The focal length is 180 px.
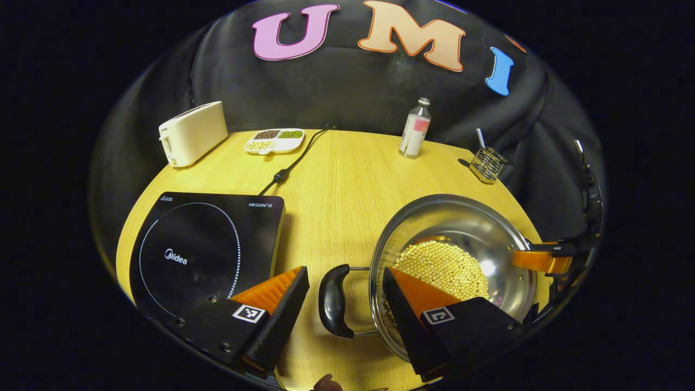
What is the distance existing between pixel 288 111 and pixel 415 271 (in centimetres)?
61.2

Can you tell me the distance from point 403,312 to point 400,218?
0.372 ft

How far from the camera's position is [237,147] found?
1.329 ft

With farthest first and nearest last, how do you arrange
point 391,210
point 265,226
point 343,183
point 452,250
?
point 343,183 > point 391,210 > point 452,250 > point 265,226

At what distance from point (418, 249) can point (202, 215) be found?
0.994 feet

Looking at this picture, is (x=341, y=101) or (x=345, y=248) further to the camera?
(x=341, y=101)

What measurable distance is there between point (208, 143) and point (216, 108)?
0.413 ft

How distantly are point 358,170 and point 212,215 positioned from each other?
11.49 inches

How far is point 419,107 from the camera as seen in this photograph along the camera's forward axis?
339mm

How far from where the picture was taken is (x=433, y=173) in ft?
1.27

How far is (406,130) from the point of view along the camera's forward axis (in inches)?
15.20

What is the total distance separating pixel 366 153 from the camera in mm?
427

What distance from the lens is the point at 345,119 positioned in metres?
0.52

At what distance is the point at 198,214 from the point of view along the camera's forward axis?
17.5cm

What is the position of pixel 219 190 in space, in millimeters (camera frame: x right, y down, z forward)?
(-258, -22, 278)

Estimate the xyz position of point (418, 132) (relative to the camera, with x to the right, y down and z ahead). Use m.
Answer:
(0.172, -0.187, 0.370)

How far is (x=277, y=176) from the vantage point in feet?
1.00

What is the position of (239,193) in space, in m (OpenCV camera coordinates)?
(-0.204, -0.015, 0.280)

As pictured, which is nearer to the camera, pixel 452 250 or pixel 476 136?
pixel 452 250

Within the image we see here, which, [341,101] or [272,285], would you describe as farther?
[341,101]

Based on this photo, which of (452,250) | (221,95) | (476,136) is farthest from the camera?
(476,136)

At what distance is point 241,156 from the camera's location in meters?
0.37

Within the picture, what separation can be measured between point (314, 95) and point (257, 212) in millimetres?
473
